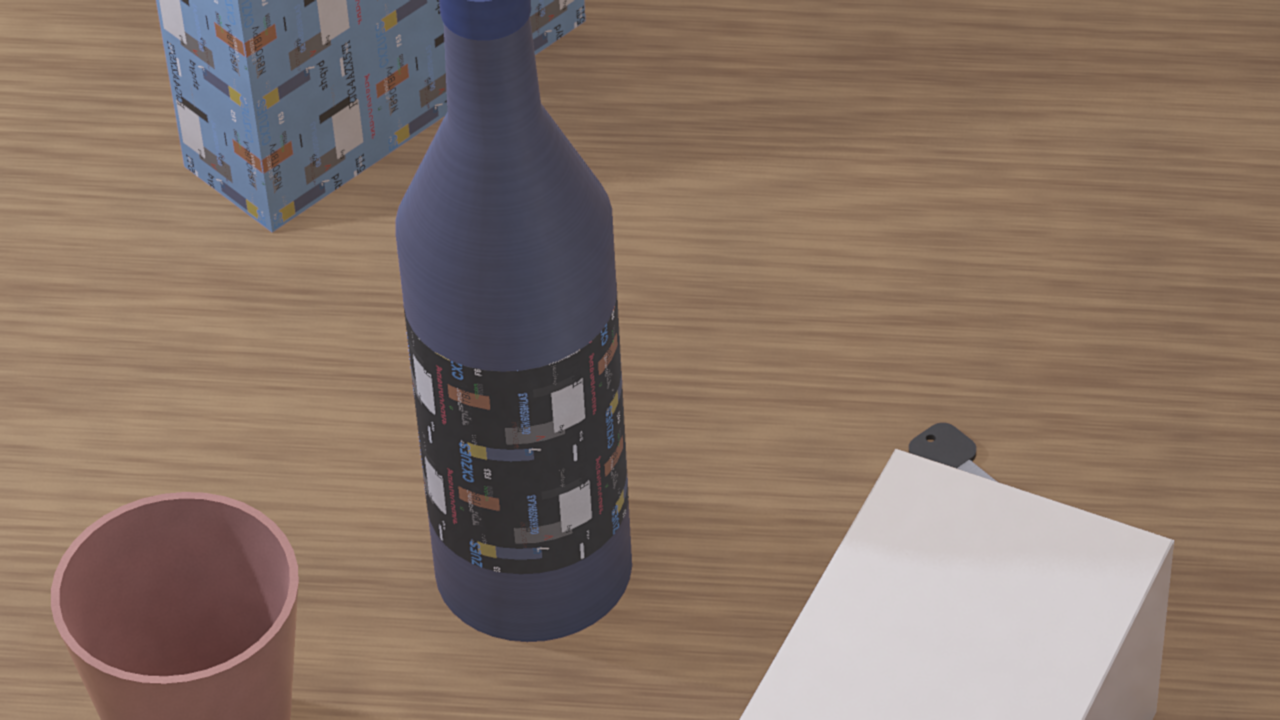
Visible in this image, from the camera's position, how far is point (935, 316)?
154.6 centimetres

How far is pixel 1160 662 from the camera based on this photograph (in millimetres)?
1381

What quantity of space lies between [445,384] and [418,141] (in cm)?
30.1

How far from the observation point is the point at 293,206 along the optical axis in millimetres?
1592

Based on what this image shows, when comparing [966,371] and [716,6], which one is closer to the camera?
[966,371]

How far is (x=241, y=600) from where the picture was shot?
1392mm

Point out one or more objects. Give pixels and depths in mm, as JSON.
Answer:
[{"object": "bottle", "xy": [514, 347], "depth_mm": 1319}]

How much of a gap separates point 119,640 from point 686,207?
33.6cm

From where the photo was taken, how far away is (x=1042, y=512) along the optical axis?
4.405ft

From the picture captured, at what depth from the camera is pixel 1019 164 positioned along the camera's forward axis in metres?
1.60

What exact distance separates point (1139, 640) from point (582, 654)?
0.727ft

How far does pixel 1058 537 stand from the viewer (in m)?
1.33

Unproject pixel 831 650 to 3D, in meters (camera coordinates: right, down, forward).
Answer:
(0.065, 0.099, 1.304)

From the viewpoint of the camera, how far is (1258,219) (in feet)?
5.17

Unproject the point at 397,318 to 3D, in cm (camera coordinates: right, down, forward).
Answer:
(-9.9, -1.7, 155.6)

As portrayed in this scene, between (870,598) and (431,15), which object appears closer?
(870,598)

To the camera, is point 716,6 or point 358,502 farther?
point 716,6

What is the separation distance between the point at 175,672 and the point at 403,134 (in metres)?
0.30
